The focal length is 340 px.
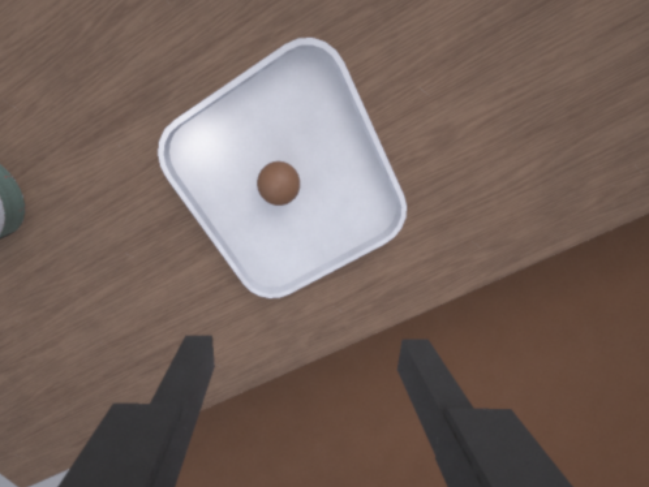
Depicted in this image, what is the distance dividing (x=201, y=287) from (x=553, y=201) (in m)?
0.37

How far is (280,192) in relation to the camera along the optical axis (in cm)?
29.0

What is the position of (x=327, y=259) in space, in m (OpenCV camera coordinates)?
(0.000, 0.019, 0.358)

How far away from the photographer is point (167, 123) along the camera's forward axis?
30.0 cm

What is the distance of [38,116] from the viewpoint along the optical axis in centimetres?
28.5

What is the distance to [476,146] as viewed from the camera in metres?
0.34

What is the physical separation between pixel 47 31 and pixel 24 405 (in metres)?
0.42

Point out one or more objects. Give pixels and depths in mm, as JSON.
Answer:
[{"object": "tray", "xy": [305, 133], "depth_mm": 315}, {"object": "ball", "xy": [278, 182], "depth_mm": 288}]

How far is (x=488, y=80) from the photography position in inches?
12.67

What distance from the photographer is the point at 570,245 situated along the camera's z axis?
387mm

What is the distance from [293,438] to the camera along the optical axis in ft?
1.77

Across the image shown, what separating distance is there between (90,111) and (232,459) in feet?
1.83

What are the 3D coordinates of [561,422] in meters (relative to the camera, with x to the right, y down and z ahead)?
(0.269, 0.209, 0.407)

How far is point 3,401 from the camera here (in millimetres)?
377
